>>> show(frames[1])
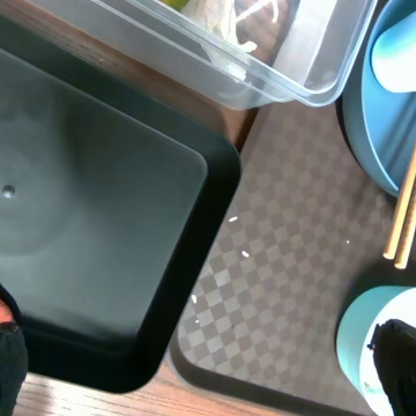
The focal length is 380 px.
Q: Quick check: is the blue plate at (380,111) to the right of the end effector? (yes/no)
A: yes
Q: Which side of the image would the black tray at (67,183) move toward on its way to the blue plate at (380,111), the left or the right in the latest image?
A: right
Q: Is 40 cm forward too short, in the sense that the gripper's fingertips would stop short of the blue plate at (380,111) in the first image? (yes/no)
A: no
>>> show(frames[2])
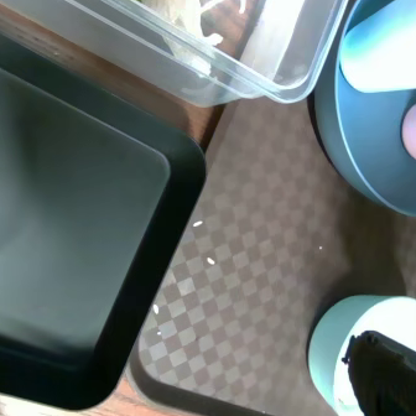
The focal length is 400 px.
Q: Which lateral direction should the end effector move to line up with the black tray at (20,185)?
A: left
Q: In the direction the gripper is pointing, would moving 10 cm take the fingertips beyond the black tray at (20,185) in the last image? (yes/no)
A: no
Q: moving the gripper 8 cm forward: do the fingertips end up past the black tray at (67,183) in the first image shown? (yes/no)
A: no
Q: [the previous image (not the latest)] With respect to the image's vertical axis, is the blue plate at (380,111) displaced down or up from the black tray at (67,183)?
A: up
